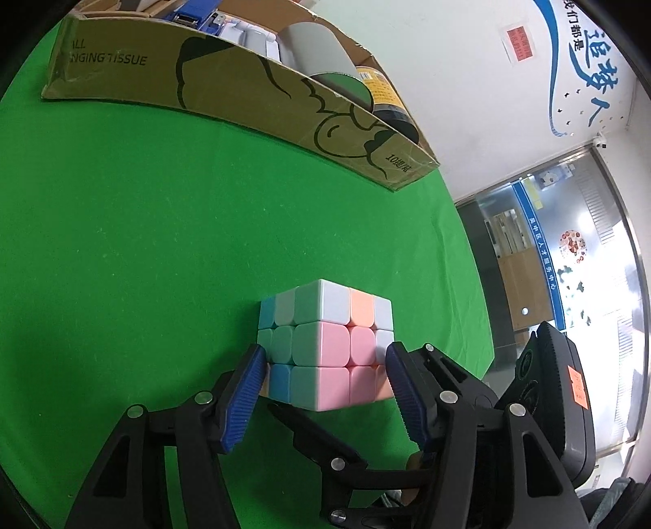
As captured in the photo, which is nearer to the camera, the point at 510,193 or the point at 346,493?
the point at 346,493

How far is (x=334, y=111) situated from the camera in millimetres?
172

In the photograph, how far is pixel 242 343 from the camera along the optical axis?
13.3 centimetres

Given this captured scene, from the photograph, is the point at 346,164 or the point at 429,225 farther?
the point at 429,225

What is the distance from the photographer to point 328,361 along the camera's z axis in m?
0.097

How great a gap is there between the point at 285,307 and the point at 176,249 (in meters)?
0.069

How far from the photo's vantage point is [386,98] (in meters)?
0.202

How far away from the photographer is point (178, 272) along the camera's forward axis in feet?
0.385

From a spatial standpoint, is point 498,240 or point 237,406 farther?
point 498,240

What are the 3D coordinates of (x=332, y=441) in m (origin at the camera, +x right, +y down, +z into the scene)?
(0.003, 0.078, 0.106)

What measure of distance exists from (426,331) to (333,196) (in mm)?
187

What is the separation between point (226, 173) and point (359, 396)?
16.0 cm

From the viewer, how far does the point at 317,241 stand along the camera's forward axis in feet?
0.644

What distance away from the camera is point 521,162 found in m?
1.612

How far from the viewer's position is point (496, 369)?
6.897 feet

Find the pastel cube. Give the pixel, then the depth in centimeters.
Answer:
(325, 346), 9.8 centimeters

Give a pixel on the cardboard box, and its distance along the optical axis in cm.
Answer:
(243, 97), 14.0 cm

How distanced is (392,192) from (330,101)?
0.188 m

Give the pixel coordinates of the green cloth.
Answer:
(142, 243)

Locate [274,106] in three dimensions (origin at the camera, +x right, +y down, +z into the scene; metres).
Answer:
(-0.040, -0.136, 0.156)
